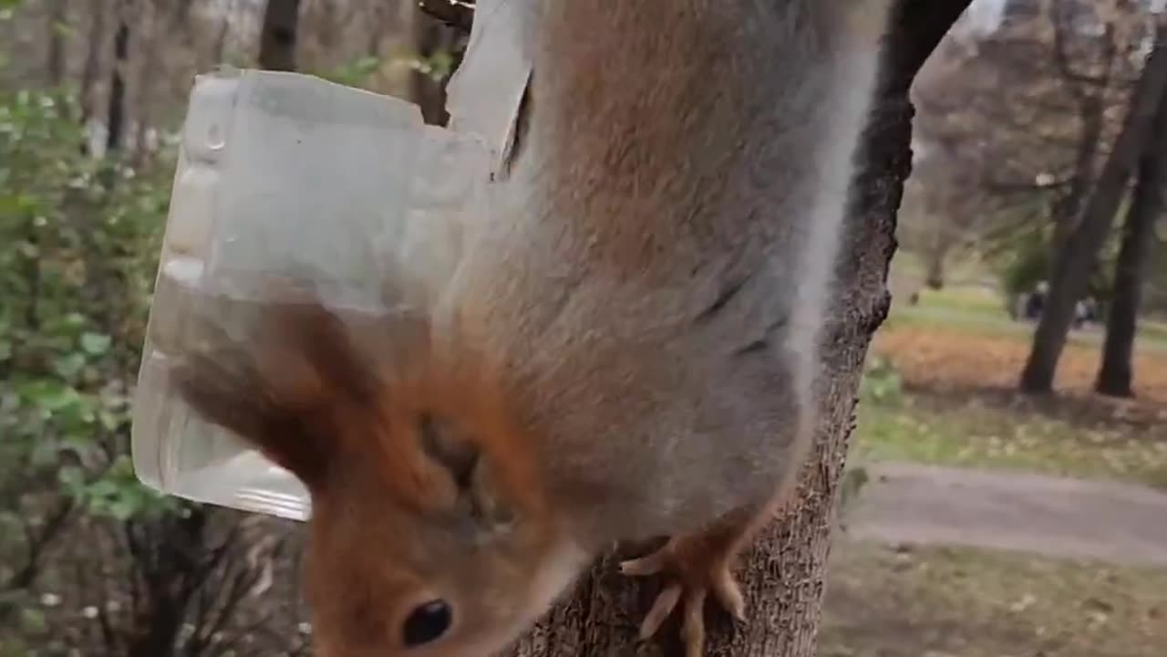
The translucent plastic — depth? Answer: 515 millimeters
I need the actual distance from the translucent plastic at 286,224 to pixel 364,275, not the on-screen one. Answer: 22 millimeters
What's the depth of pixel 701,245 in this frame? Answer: 554 millimeters
